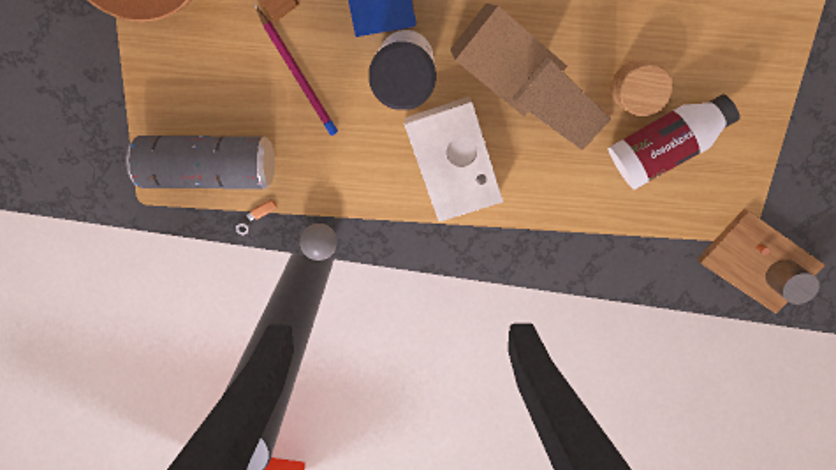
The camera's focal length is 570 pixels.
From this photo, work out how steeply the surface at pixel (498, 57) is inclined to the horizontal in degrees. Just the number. 0
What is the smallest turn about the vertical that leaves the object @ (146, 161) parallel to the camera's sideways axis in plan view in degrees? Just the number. 0
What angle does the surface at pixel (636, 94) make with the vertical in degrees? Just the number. 90
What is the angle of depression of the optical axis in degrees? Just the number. 66
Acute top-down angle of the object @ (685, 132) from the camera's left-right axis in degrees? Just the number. 32
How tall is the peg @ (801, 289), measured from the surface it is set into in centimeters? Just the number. 3.3
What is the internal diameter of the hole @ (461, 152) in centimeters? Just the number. 3.1
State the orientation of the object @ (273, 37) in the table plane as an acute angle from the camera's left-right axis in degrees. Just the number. 61
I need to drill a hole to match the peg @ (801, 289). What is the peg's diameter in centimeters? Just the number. 3.7
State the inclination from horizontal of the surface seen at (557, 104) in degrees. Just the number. 45
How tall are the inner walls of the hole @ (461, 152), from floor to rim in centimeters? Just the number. 0.8
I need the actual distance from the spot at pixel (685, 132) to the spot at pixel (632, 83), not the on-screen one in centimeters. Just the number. 6.8
